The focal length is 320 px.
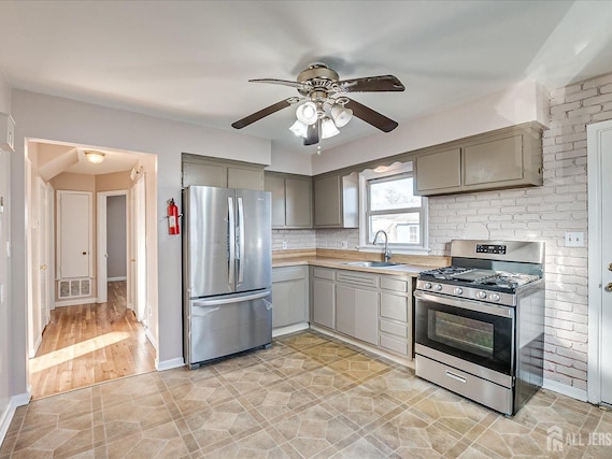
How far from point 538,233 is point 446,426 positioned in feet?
5.57

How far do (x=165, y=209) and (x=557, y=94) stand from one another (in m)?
3.62

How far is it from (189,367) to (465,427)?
2.45 m

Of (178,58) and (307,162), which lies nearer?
(178,58)

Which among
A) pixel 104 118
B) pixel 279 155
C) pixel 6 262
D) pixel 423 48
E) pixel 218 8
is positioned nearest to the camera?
pixel 218 8

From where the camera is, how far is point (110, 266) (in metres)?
8.83

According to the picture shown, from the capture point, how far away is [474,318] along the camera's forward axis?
2.44 metres

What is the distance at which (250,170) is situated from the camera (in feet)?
12.8

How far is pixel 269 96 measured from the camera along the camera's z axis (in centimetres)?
277

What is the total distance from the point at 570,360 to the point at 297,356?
7.84ft

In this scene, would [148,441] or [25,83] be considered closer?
[148,441]

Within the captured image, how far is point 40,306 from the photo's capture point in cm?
399

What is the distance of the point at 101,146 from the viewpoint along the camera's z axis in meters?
2.97

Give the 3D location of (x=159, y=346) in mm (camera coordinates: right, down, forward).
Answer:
(-1417, 1140, 3202)

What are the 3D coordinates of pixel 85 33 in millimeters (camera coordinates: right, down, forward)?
(-1265, -1125, 1909)

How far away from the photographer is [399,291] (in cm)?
313

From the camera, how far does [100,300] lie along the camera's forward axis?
19.8ft

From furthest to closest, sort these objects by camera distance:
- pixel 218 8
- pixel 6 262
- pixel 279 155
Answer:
pixel 279 155, pixel 6 262, pixel 218 8

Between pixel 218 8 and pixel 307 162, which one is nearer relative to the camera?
pixel 218 8

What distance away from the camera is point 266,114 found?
225cm

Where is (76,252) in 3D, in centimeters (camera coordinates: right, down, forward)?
(-405, 40, 589)

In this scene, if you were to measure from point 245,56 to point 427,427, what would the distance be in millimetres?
2755

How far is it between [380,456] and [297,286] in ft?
7.84
